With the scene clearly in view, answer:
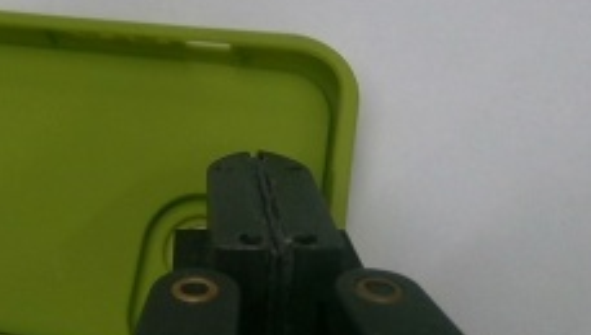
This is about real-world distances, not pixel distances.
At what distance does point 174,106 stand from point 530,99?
7.9cm

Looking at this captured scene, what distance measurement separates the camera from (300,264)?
0.239 ft

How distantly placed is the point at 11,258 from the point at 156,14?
69 mm

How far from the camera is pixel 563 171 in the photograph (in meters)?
0.127

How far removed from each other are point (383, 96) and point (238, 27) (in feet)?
0.126

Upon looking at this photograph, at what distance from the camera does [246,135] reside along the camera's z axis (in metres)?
0.125

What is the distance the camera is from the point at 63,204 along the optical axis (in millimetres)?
117

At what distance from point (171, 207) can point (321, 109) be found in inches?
1.57

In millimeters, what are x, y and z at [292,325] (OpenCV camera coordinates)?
(-1, 21, 74)

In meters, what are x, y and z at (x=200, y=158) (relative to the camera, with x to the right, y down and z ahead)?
(-0.021, -0.002, 0.122)

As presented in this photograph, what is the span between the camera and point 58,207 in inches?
4.58

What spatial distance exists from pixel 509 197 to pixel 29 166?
104 millimetres

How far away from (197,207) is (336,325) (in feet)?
0.185

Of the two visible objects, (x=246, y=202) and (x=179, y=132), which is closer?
(x=246, y=202)

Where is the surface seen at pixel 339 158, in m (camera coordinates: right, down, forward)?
(0.008, -0.002, 0.118)

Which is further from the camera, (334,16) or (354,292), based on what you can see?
(334,16)

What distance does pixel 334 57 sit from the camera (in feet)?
0.402

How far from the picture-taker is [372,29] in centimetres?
13.8

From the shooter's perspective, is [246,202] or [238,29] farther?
[238,29]

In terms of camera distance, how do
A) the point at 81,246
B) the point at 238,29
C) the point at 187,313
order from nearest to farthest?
the point at 187,313, the point at 81,246, the point at 238,29

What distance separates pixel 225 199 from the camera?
0.084 m

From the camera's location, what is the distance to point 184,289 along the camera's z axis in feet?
0.218

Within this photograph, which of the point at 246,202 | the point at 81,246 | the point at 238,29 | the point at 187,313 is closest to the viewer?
the point at 187,313
